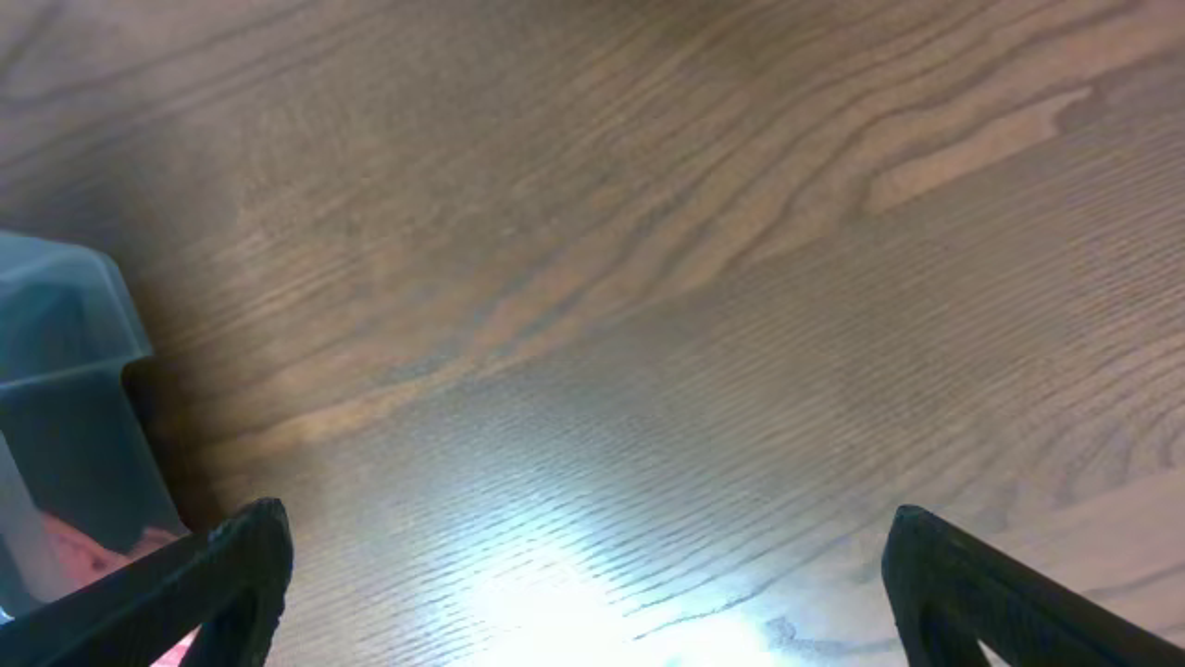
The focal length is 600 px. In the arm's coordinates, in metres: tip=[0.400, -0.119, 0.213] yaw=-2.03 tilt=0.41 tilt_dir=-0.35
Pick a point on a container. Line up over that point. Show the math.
Container: at (87, 515)
Going straight down, the gripper lands at: (608, 386)
Gap right in the picture ≈ -0.229 m
Gap up in the picture ≈ -0.053 m
Picture right, in the arm's axes = (cos(yaw), sin(yaw)) = (cos(-2.03), sin(-2.03)) = (-0.443, -0.896)
Picture up, in the arm's axes = (-sin(yaw), cos(yaw)) = (0.896, -0.443)
Move = gap right × picture right + gap up × picture up = -0.229 × (-0.443, -0.896) + (-0.053) × (0.896, -0.443) = (0.054, 0.229) m
Goal = tip + move = (0.400, -0.119) + (0.054, 0.229) = (0.454, 0.110) m
Distance to move = √(0.054² + 0.229²) = 0.235 m
Already lined up (within 0.02 m)? 0.235 ≥ 0.02, so no
